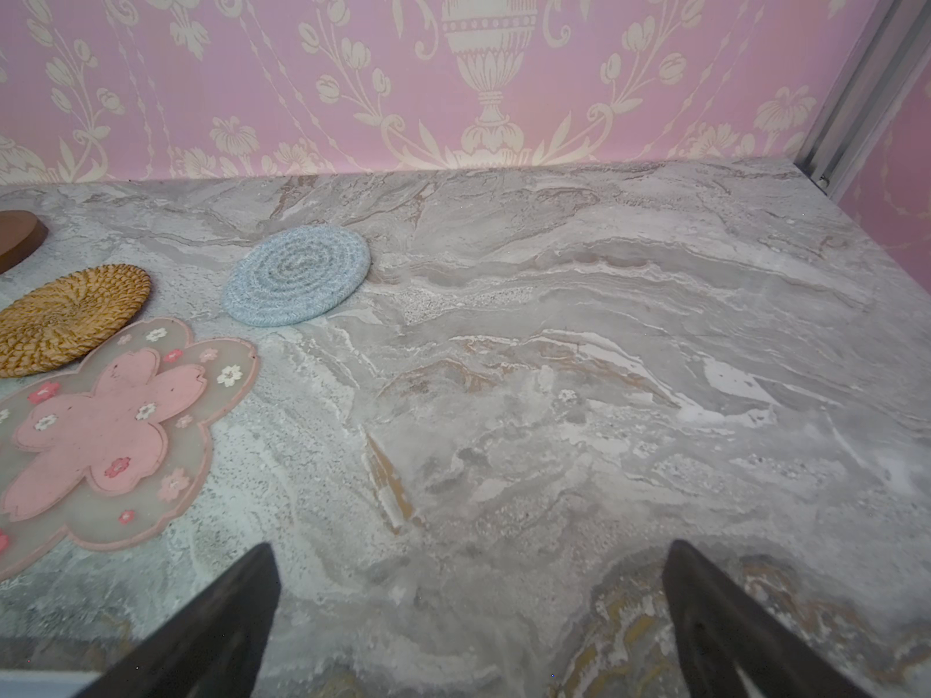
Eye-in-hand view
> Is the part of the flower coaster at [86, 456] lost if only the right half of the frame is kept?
Yes
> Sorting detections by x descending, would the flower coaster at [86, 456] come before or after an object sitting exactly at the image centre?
After
